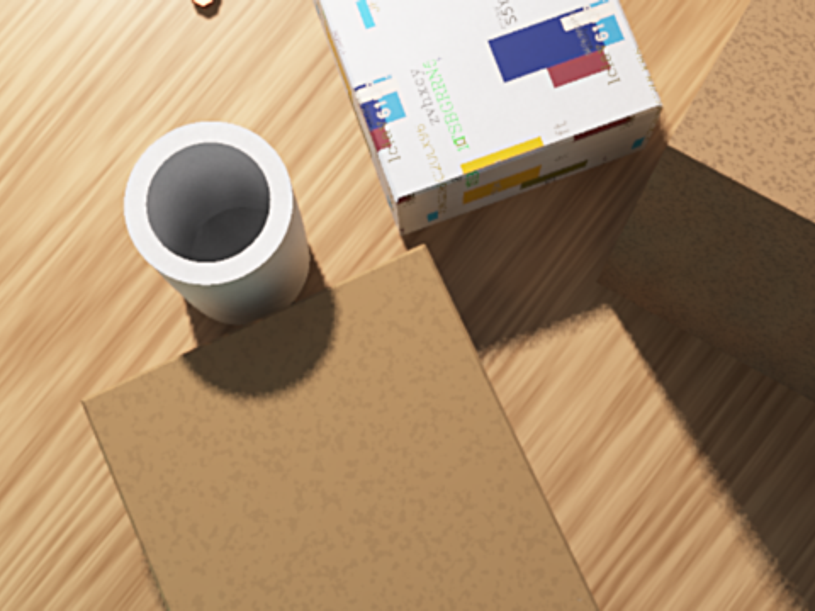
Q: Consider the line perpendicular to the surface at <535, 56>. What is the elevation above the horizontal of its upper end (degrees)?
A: 90
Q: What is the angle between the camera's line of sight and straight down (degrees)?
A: 11
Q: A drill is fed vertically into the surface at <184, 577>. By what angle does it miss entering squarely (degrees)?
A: 0
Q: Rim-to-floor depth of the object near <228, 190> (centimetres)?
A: 5
